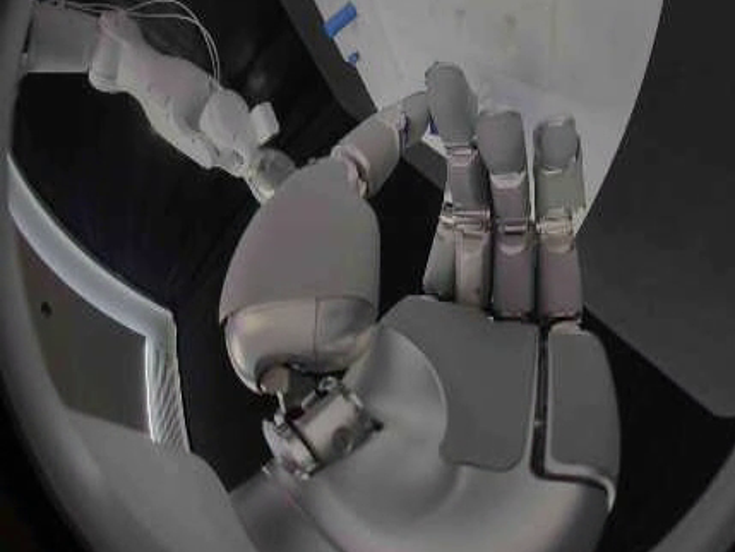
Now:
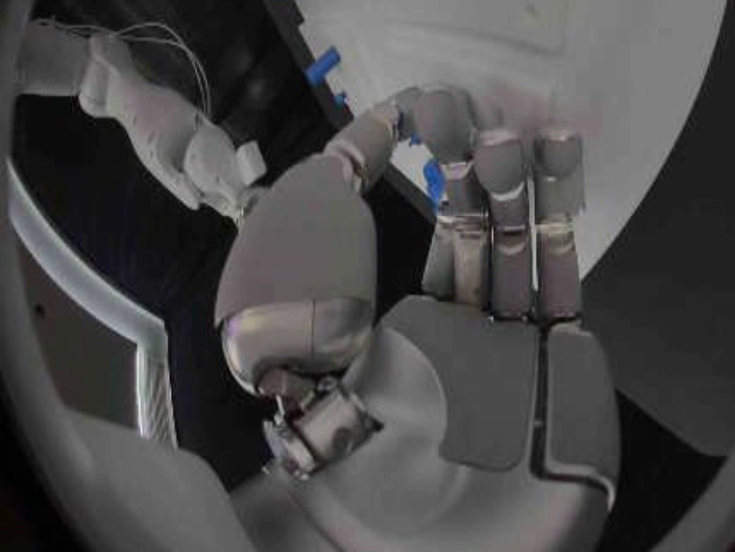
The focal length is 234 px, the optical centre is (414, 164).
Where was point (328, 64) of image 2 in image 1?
[342, 21]
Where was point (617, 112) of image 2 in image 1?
[607, 3]
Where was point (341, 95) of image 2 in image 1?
[353, 56]
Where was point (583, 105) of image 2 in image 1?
[579, 3]
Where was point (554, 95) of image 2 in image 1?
out of view
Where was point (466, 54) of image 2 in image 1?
out of view
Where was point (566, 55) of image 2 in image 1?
out of view
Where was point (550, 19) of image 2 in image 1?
out of view
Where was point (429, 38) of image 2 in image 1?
out of view
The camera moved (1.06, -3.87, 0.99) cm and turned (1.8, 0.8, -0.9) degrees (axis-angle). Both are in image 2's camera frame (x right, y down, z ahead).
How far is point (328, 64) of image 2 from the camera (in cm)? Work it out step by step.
Same point in image 1: (342, 21)
Lens distortion: too large to triangulate
Estimated depth ≈ 21.7 cm
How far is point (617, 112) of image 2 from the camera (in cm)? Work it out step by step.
Same point in image 1: (607, 3)
Lens distortion: too large to triangulate
Estimated depth ≈ 6.7 cm
